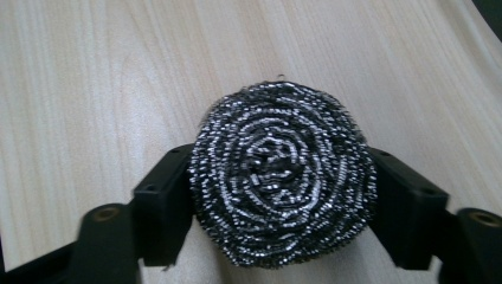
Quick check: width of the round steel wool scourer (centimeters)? 5.1 cm.
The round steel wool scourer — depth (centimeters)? 7.0 cm.
